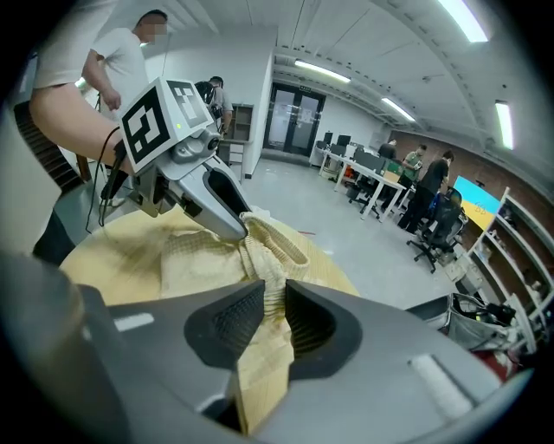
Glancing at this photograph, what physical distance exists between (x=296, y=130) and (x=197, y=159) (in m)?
5.653

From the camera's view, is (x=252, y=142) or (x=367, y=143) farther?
(x=367, y=143)

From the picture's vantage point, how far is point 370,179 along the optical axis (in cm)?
248.4

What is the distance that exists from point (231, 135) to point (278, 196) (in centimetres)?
137.3

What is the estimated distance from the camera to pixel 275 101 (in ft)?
12.907

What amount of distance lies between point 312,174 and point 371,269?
11.138 feet

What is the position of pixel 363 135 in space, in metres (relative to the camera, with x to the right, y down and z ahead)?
(3.688, -3.447, 4.410)

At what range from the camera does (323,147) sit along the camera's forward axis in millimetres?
4142

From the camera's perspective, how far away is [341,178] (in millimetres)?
2956

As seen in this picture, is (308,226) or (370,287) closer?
(370,287)

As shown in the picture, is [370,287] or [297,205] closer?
[370,287]

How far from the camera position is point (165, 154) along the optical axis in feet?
0.299

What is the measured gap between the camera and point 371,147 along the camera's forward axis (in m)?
4.636

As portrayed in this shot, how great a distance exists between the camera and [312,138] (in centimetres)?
472.5

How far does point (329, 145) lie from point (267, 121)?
98.29 inches

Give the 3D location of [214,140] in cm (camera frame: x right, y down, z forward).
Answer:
(-7.5, -9.1, 13.4)

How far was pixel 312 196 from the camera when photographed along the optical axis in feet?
8.352

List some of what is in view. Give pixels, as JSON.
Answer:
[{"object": "ribbed band", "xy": [278, 246]}]
